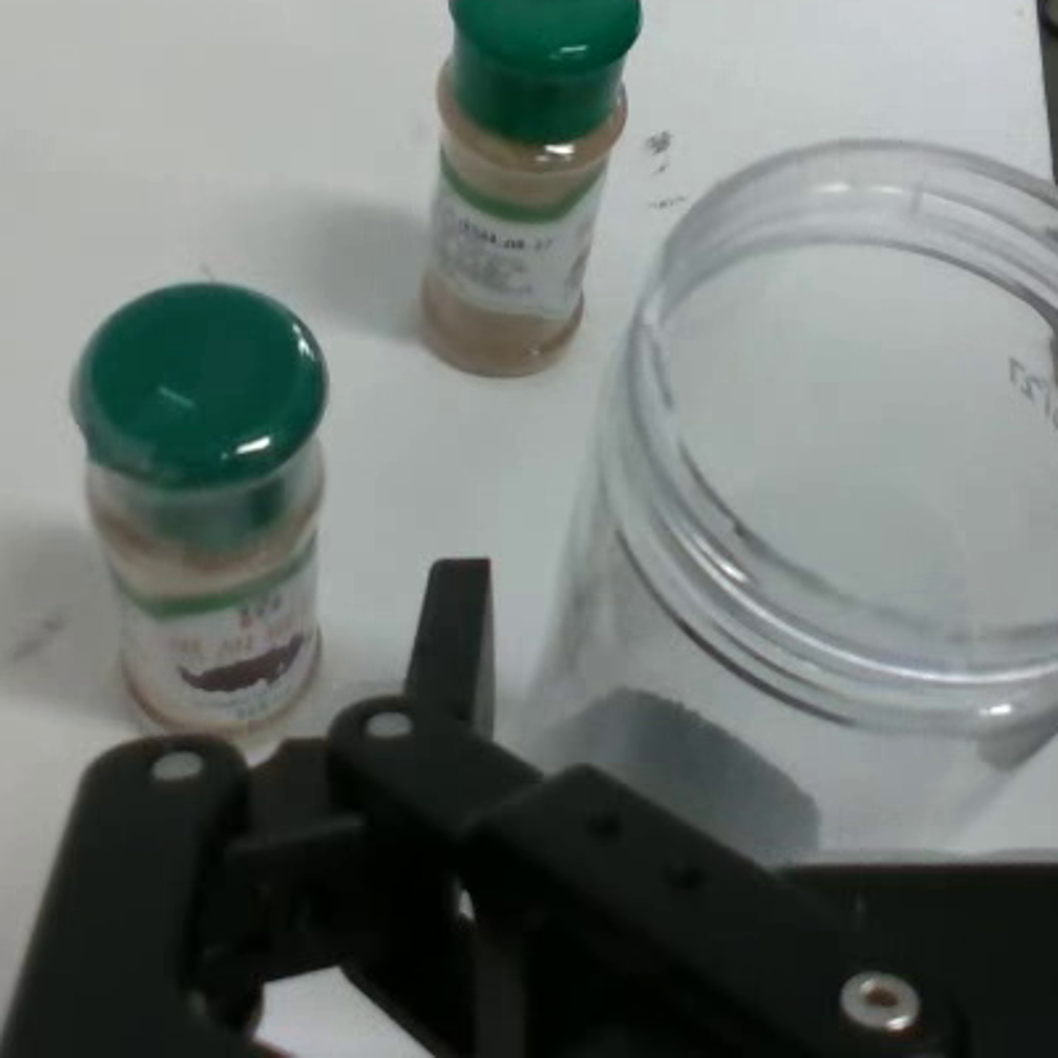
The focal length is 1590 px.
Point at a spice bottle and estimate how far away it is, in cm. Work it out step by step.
Location: (542, 1)
Endpoints: (441, 142), (609, 163)
Size in the image = √((609 − 441)² + (163 − 142)²) = 169 px
Real size ≈ 3.4 cm
Depth = focal length × real size / size in the image = 1590 × 3.4 / 169 = 32.0 cm
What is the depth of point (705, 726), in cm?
17.0
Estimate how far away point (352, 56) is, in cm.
41.9
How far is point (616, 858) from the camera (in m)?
0.11
